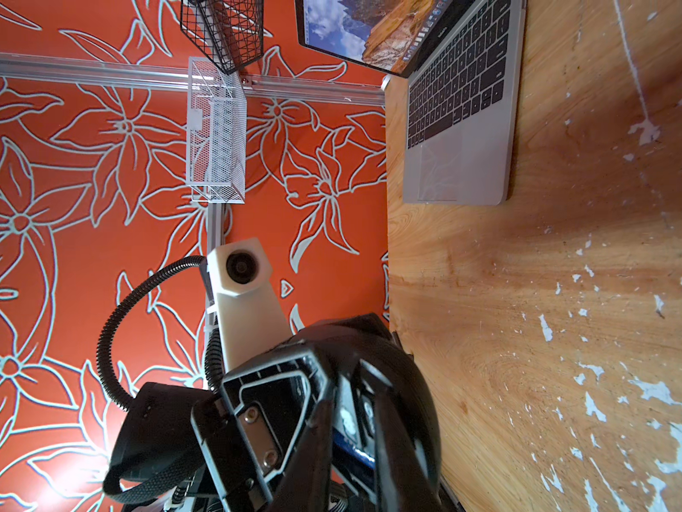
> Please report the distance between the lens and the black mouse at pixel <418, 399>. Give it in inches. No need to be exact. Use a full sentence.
Along the camera's viewing axis, the black mouse at pixel <418, 399> is 4 in out.
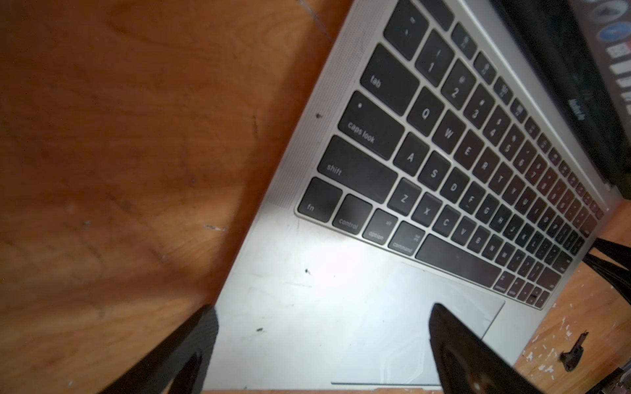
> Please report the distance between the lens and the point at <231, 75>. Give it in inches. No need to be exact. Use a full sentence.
Along the camera's viewing axis, the point at <231, 75> is 3 in out.
